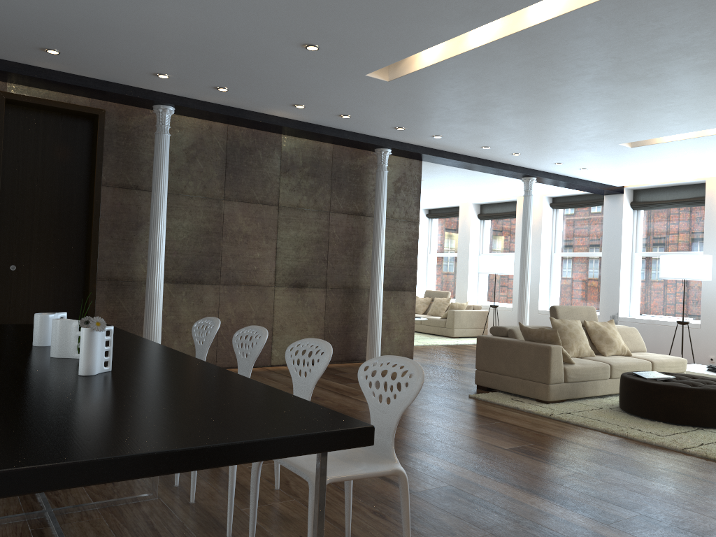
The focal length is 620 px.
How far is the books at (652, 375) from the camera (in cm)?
580.7
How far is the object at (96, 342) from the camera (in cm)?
247.3
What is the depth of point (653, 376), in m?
5.792
